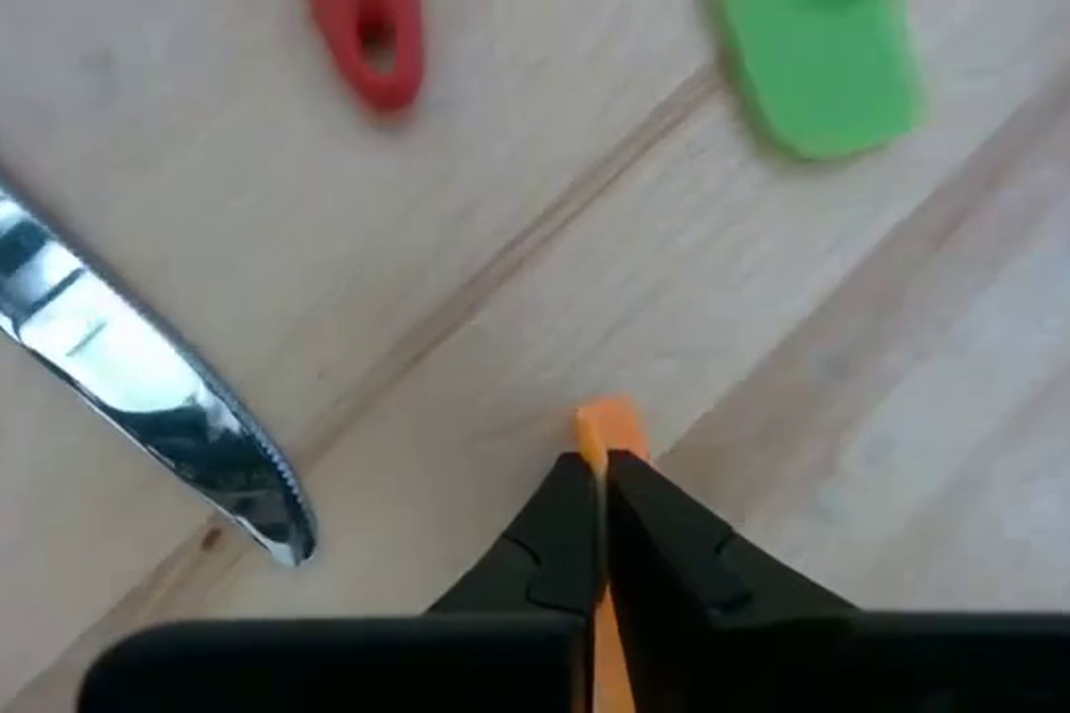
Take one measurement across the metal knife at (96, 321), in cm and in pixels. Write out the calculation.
Real size ≈ 1.6 cm
Edge pixels: (53, 372), (124, 289)
Apparent size = √((124 − 53)² + (372 − 289)²) = 109 px
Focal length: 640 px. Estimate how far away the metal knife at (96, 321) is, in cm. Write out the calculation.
Distance = focal length × real size / apparent size = 640 × 1.6 / 109 = 9.4 cm
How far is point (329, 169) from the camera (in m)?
0.101
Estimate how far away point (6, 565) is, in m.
0.097
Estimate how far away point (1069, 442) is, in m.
0.129
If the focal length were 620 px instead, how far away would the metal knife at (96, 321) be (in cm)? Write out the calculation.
Distance = focal length × real size / apparent size = 620 × 1.6 / 109 = 9.1 cm
